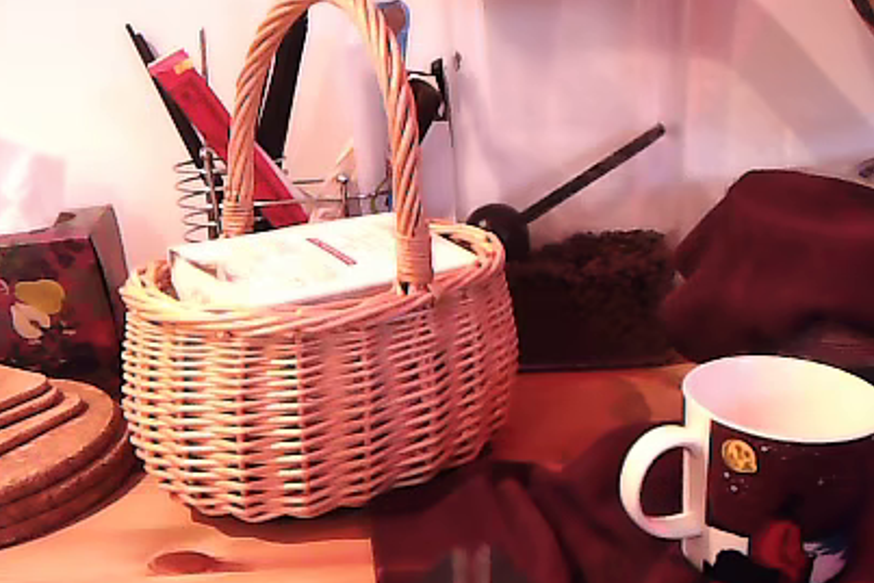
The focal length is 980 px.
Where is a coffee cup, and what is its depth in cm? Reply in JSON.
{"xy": [773, 516], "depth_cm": 39.5}
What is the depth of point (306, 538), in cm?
49.7
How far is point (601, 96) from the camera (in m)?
0.707
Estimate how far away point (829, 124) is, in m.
0.713
